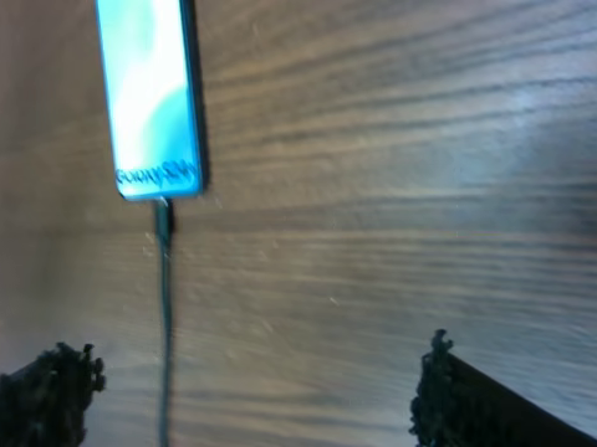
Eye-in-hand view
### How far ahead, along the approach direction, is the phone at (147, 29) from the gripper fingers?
About 17 cm

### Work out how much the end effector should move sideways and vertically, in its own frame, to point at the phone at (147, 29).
6 cm left, 8 cm up

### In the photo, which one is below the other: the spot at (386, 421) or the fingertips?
The spot at (386, 421)

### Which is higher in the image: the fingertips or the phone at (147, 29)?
The phone at (147, 29)

